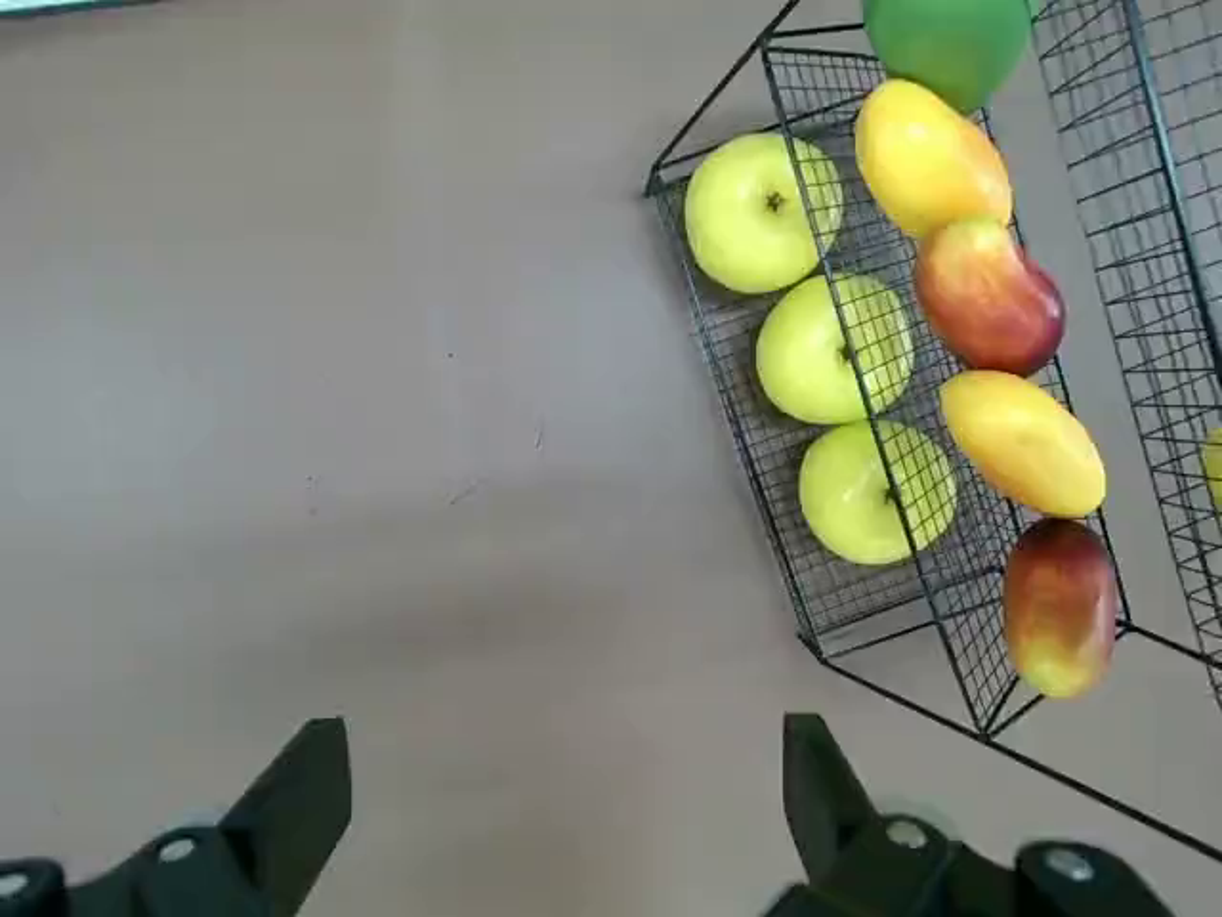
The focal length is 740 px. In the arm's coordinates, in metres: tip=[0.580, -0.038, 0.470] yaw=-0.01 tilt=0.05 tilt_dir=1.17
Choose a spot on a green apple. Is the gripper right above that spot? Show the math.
Green apple: pixel (745, 214)
Going straight down, the gripper lands at: (595, 487)
Offset right in the image ~ 0.103 m
Offset up in the image ~ 0.196 m
Image right, in the arm's axes = (cos(yaw), sin(yaw)) = (cos(-0.01), sin(-0.01)) = (1.000, -0.010)
Image up, in the arm's axes = (-sin(yaw), cos(yaw)) = (0.010, 1.000)
Move = offset right * image right + offset up * image up = 0.103 * (1.000, -0.010) + 0.196 * (0.010, 1.000) = (0.105, 0.195) m
New position = tip + move = (0.580, -0.038) + (0.105, 0.195) = (0.685, 0.157) m
Distance to move = sqrt(0.105**2 + 0.195**2) = 0.221 m
Lined up (within 0.02 m)? 0.221 >= 0.02, so no
